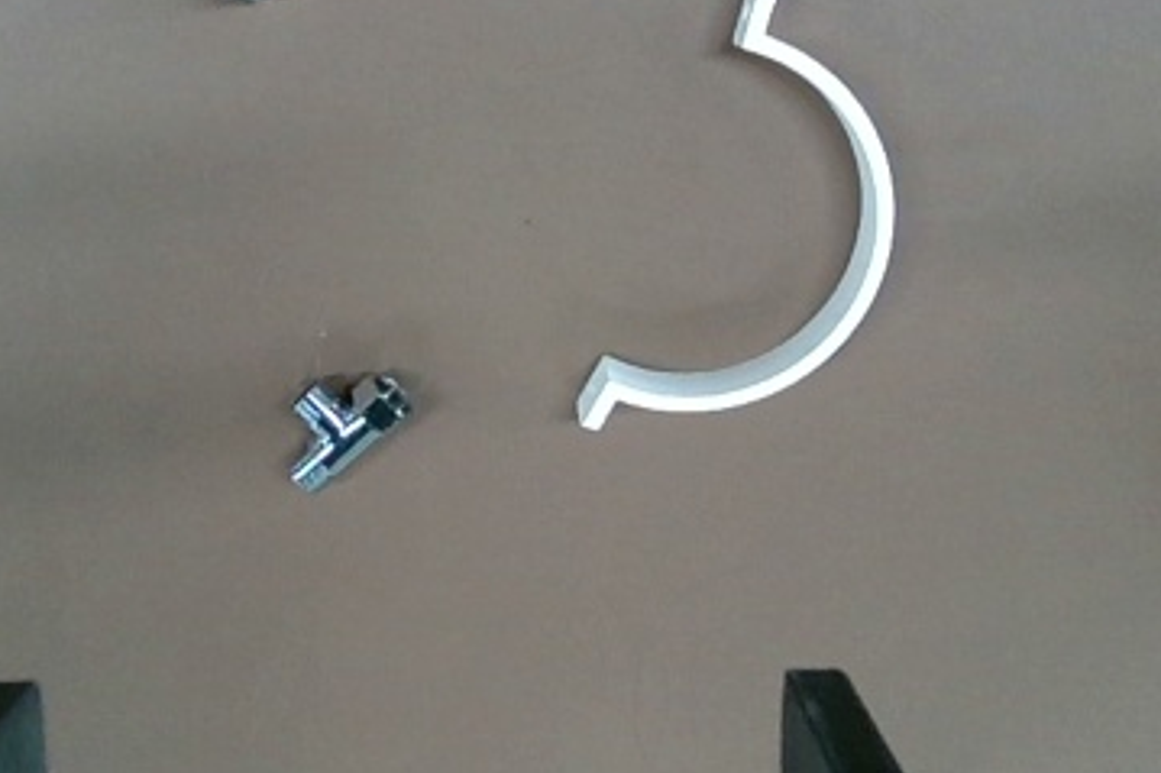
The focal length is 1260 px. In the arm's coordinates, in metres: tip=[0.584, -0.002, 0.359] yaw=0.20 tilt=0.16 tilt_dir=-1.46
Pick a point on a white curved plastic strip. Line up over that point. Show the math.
White curved plastic strip: at (751, 380)
Where the gripper would land: (483, 168)
Error right in the image ≈ 0.110 m
Error up in the image ≈ -0.091 m
Image right, in the arm's axes = (cos(yaw), sin(yaw)) = (cos(0.20), sin(0.20)) = (0.980, 0.199)
Image up, in the arm's axes = (-sin(yaw), cos(yaw)) = (-0.199, 0.980)
Move = error right · image right + error up · image up = 0.110 · (0.980, 0.199) + (-0.091) · (-0.199, 0.980) = (0.126, -0.067) m
Target = tip + move = (0.584, -0.002) + (0.126, -0.067) = (0.710, -0.069) m
Distance to move = √(0.126² + (-0.067)²) = 0.143 m
Lined up to begin with (within 0.02 m)? 0.143 ≥ 0.02, so no
